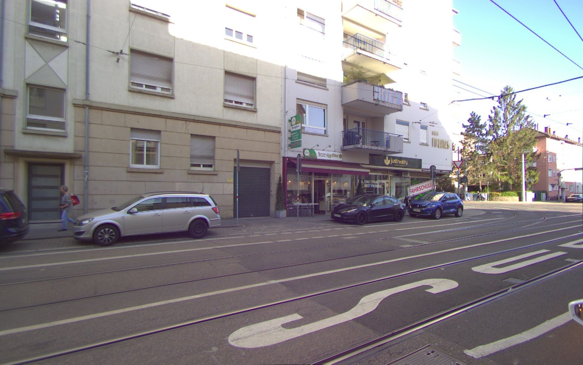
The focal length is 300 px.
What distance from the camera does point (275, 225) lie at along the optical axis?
509 inches

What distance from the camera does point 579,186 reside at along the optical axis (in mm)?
70217

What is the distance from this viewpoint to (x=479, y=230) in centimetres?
1088

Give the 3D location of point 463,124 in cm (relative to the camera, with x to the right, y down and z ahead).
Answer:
(3395, -1150, 5965)

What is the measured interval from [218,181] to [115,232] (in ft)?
20.4

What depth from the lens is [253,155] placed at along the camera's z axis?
1572cm

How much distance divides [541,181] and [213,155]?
222ft

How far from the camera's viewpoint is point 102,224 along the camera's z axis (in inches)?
344

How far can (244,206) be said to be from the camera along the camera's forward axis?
51.9 feet

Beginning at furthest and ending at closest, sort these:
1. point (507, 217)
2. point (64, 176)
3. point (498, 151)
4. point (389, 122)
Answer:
point (498, 151) → point (389, 122) → point (507, 217) → point (64, 176)

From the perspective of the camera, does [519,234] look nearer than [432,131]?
Yes

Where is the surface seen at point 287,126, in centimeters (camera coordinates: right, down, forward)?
(-38, -313, 1689)

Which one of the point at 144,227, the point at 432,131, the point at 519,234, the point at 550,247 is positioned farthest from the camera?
the point at 432,131

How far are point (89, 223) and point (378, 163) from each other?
1759cm

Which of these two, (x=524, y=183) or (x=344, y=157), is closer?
(x=344, y=157)

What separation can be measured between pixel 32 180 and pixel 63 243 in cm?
452

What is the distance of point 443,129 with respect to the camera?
2579 centimetres

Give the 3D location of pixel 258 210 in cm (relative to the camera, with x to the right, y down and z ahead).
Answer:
(-190, 135, 1630)

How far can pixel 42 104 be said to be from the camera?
1357cm

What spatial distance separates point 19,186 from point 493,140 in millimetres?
67667

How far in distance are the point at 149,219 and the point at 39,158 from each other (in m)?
5.41

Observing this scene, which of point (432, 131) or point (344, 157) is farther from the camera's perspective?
point (432, 131)

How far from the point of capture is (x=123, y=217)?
903 centimetres
